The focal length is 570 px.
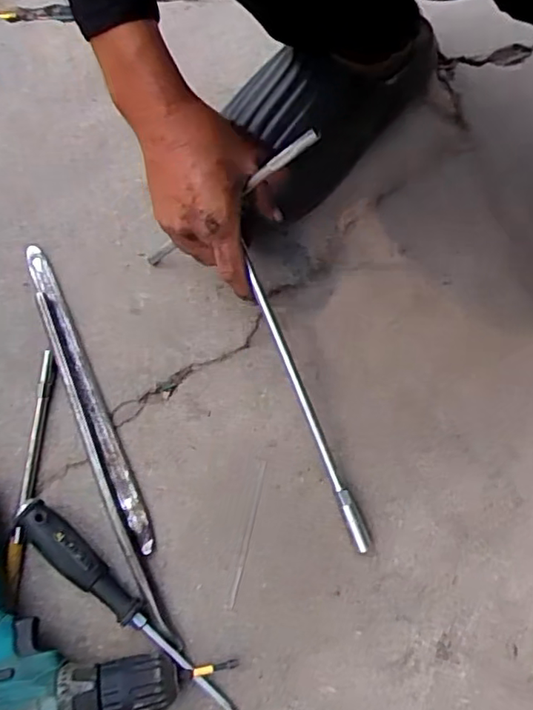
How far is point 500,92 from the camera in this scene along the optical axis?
23.26 inches

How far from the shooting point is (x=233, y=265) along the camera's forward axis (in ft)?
1.45

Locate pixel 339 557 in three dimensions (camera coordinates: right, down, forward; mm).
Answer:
(56, 155, 437)

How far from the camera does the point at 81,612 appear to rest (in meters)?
0.42

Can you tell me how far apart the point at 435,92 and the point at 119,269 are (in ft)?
1.19

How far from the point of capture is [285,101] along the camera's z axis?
1.664ft

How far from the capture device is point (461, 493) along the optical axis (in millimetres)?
452

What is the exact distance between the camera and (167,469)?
18.07 inches

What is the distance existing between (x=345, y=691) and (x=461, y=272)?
35.4 centimetres

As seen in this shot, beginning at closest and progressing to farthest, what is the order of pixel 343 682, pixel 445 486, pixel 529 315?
pixel 343 682 < pixel 445 486 < pixel 529 315

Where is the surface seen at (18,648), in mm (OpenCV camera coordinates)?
(-166, 196, 382)

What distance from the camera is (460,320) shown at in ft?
1.66

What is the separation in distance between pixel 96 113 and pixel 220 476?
38.2 cm

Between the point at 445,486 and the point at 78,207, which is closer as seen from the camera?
the point at 445,486

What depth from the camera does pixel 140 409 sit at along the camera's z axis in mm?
476

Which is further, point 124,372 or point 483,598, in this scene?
point 124,372

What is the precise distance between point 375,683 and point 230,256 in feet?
1.08

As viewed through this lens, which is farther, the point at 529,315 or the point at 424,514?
the point at 529,315

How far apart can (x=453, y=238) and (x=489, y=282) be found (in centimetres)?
5.3

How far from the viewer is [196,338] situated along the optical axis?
0.50 m

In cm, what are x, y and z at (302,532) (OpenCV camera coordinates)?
(2.8, 13.8, 44.3)

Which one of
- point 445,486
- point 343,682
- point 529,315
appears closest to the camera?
point 343,682

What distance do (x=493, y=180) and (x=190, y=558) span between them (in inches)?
17.29
